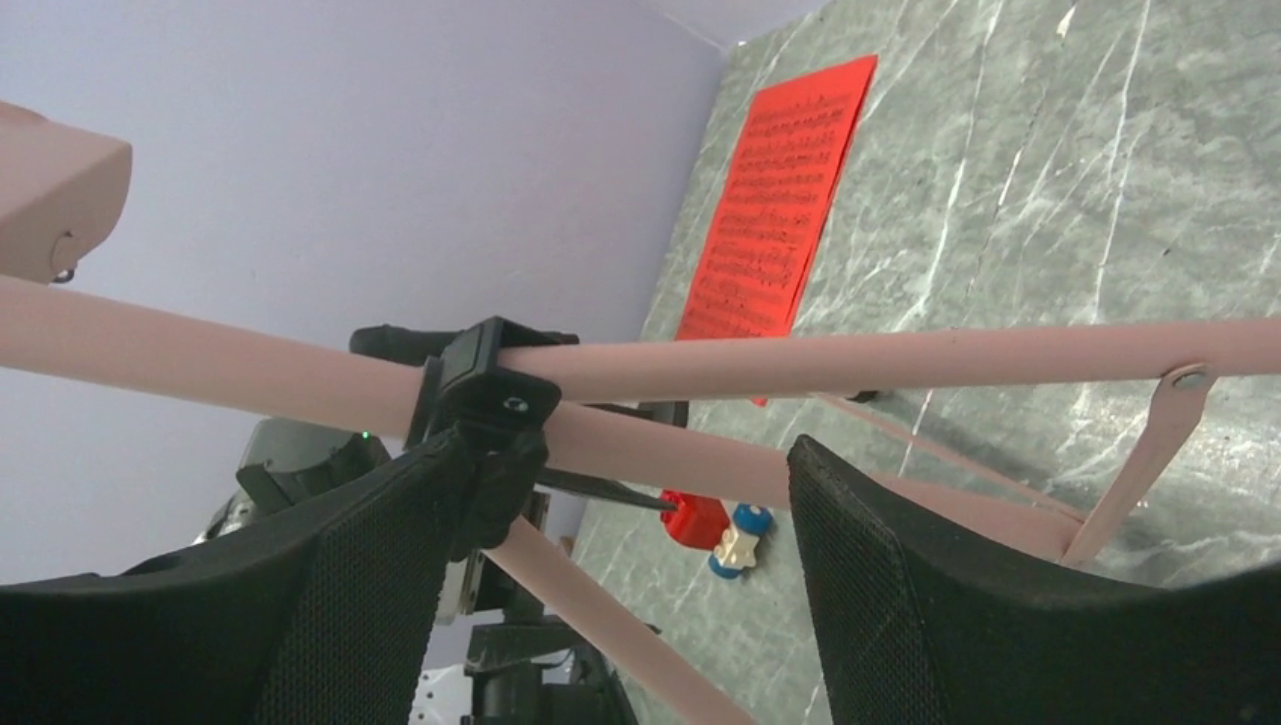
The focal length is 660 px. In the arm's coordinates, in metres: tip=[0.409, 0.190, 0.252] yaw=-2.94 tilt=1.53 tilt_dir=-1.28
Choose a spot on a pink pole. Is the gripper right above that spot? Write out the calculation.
Pink pole: at (1024, 355)
Spot straight below the gripper: (1239, 578)
Gap right in the picture ≈ 0.049 m (measured parallel to the ground, though from here the point appears left of the landing spot)
Gap up in the picture ≈ 0.016 m
Picture right, in the arm's axes = (cos(yaw), sin(yaw)) = (cos(-2.94), sin(-2.94)) = (-0.980, -0.200)
Picture up, in the arm's axes = (-sin(yaw), cos(yaw)) = (0.200, -0.980)
Move = gap right × picture right + gap up × picture up = 0.049 × (-0.980, -0.200) + 0.016 × (0.200, -0.980) = (-0.045, -0.025) m
Target = tip + move = (0.409, 0.190) + (-0.045, -0.025) = (0.364, 0.165) m
Length of the move = √((-0.045)² + (-0.025)²) = 0.051 m
Lined up (within 0.02 m)? 0.051 ≥ 0.02, so no
